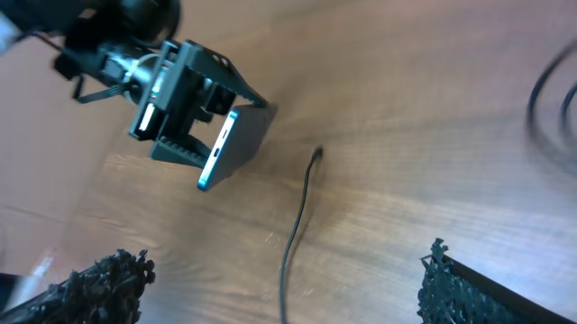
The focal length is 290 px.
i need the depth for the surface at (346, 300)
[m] Maybe 0.317 metres.
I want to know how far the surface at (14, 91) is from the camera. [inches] Its depth is about 28.6 inches.
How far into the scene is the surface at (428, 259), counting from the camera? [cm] The surface at (428, 259) sits about 29.0 centimetres away.
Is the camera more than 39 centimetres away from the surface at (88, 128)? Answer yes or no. yes
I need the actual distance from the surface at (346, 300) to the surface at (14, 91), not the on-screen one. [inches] approx 35.9 inches
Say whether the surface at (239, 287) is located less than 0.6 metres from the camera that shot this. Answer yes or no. yes
